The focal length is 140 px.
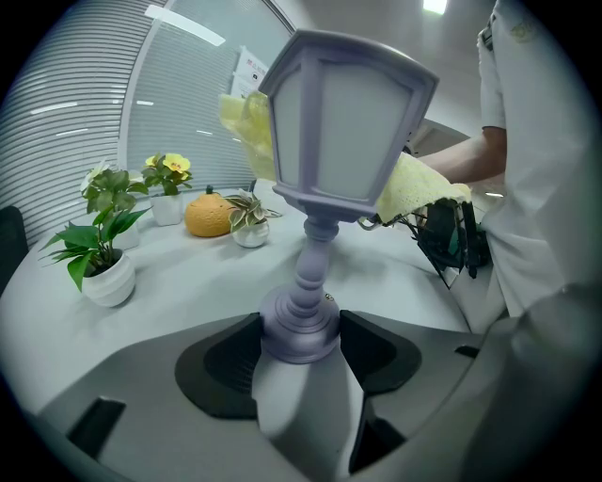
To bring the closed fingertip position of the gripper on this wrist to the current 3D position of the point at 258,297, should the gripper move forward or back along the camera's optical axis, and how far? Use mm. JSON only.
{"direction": "forward", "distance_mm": 27}

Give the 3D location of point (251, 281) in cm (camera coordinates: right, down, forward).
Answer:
(-5.9, 4.6, 15.8)

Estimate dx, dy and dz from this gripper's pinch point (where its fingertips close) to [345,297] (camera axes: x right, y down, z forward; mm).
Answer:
(43, 12, 46)

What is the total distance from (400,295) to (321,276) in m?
0.16

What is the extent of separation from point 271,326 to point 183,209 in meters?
0.48

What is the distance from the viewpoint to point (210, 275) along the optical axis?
0.497ft

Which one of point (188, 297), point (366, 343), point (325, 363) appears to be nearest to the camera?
point (366, 343)

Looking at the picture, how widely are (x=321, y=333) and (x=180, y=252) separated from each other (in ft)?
0.73

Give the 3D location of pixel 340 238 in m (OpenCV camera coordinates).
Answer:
(0.088, -0.008, 0.322)

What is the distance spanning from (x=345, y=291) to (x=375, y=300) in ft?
0.13

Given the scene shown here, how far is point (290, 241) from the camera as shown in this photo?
0.879 ft

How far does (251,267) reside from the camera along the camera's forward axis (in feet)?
0.59

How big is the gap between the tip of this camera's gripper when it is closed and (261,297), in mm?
58

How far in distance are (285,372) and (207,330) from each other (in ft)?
0.21

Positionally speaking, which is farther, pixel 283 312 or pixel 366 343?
pixel 283 312

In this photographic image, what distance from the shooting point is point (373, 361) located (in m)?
0.06

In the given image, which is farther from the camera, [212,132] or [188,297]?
[212,132]

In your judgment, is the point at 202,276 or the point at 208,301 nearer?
the point at 208,301

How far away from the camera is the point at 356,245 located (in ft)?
0.99

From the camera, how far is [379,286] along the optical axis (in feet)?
0.59

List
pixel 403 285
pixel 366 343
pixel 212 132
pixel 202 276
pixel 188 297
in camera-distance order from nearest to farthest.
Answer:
pixel 366 343 → pixel 188 297 → pixel 202 276 → pixel 403 285 → pixel 212 132

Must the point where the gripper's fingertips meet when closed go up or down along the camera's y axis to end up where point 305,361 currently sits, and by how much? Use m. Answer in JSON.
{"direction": "down", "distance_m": 0.033}

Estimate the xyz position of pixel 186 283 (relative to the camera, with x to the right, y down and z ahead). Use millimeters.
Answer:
(-130, 47, 130)

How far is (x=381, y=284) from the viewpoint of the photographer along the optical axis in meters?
0.18

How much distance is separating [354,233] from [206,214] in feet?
1.13

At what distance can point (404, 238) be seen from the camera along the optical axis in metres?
0.42

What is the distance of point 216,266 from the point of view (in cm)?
16.8
